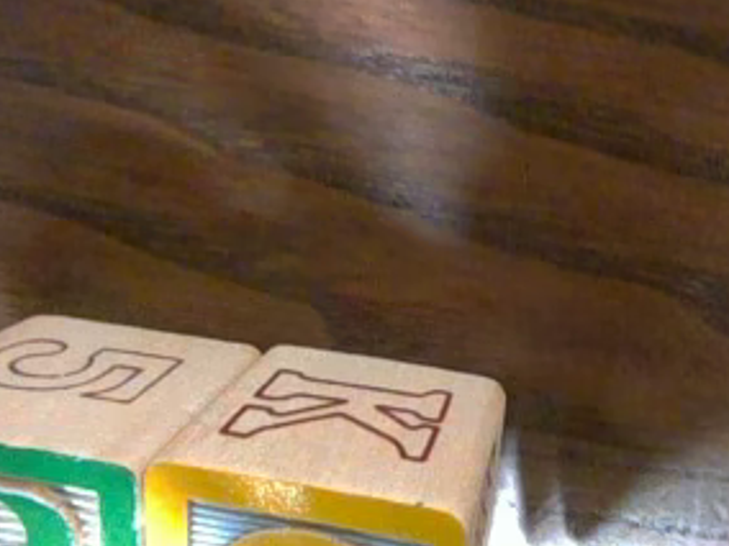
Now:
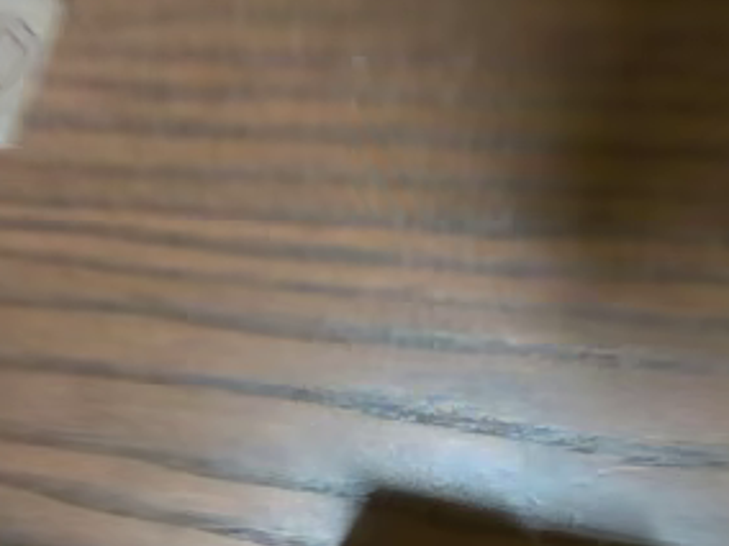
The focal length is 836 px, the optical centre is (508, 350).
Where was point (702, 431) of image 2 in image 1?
out of view
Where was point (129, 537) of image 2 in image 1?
[609, 195]
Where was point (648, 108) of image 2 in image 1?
out of view
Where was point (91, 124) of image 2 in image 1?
out of view
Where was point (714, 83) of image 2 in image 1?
out of view
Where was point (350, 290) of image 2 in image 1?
out of view
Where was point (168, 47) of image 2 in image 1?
out of view
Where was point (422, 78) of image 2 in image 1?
out of view
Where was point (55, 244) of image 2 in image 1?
out of view
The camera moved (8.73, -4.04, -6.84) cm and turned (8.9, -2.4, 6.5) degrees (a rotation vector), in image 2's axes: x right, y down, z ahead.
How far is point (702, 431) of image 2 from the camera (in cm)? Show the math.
In image 1: out of view, so can't triangulate
Depth: about 14.3 cm
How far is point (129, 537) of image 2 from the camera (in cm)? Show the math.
In image 1: (609, 195)
Lens distortion: small
Without the rotation = (609, 195) rotated by (-8.9, 2.4, -6.5) degrees = (632, 314)
Parallax in x = 632 - 129 = 503 px
Pixels from centre = 632 - 508 = 124 px
Depth = (focal length * move right - pixels from centre * move ahead) / parallax = (836 * 8.73 - 124 * (-6.84)) / 503 = (7298.28 - (-848.16)) / 503 = 8146.44 / 503 = 16.2 cm
